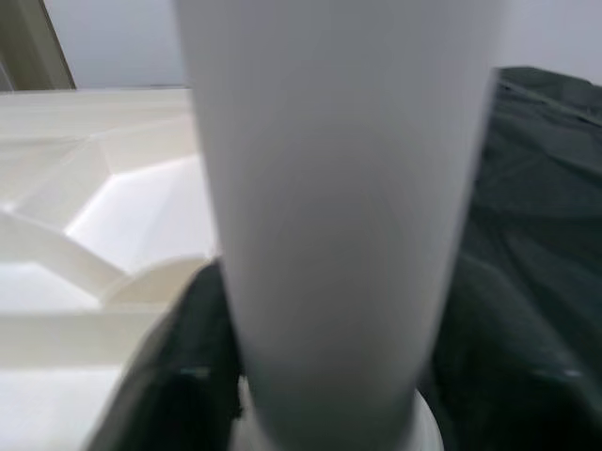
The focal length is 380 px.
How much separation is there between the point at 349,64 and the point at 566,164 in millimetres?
248

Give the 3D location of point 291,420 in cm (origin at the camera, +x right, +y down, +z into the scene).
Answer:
(-0.2, 3.4, 6.4)

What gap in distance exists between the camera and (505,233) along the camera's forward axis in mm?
184

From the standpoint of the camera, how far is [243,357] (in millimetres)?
64

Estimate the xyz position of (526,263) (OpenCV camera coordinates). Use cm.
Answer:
(9.7, 1.9, 16.4)

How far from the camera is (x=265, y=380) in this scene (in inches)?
2.49

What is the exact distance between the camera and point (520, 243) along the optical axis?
176 mm

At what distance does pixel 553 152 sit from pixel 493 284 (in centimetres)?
24.4

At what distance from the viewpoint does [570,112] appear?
33.2 cm

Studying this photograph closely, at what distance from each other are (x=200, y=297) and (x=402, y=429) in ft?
0.14

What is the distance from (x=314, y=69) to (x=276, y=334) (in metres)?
0.04

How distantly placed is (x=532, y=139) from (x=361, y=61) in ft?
0.90

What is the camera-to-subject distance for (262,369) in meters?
0.06

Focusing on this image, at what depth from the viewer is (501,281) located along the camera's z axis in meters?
0.06

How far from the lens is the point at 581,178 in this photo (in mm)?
224

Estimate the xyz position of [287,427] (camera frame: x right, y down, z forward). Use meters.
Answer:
(-0.002, 0.036, 0.065)

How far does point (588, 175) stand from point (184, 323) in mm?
256

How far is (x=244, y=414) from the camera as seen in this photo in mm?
68
